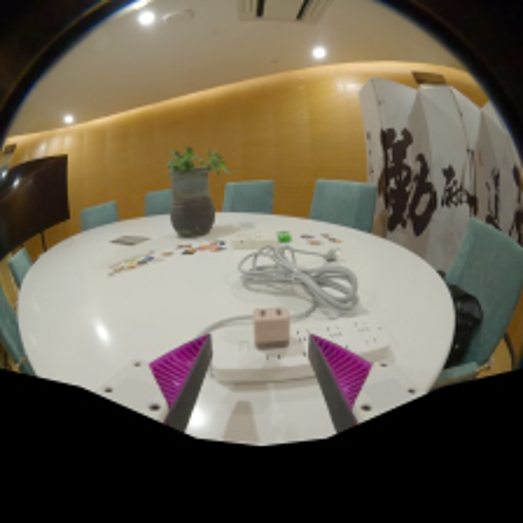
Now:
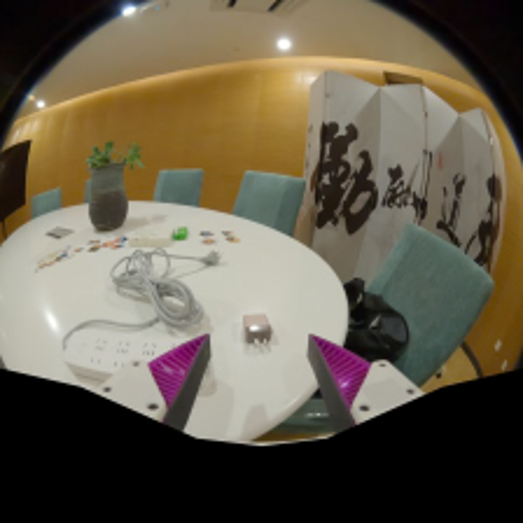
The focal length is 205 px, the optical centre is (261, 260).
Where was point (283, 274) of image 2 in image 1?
[394, 266]
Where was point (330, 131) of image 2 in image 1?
[389, 137]
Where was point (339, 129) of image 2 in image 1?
[396, 134]
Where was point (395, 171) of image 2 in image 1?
[448, 171]
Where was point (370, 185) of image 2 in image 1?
[429, 187]
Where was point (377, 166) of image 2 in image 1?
[432, 168]
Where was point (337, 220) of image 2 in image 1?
[405, 223]
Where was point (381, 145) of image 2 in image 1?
[432, 148]
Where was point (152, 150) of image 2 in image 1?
hidden
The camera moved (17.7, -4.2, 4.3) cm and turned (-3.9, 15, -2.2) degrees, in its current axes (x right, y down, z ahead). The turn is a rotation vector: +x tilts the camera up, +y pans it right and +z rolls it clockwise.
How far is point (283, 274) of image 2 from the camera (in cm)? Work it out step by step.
In image 1: (394, 266)
Lens distortion: too large to triangulate
Estimated depth ≈ 51.9 cm
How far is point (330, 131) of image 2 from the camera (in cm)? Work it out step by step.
In image 1: (389, 137)
Lens distortion: too large to triangulate
Estimated depth ≈ 105.2 cm
